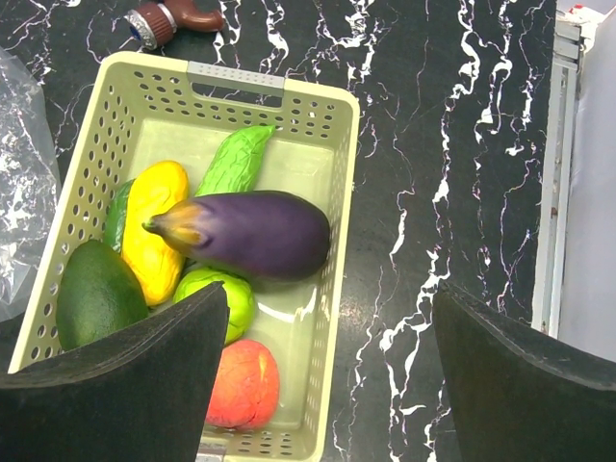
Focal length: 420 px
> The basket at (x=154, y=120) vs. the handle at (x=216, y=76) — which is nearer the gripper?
Looks like the handle.
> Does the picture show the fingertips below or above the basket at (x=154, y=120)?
In the picture, the fingertips are below the basket at (x=154, y=120).
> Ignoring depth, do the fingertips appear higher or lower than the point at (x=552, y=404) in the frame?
In the frame, the fingertips appear higher than the point at (x=552, y=404).
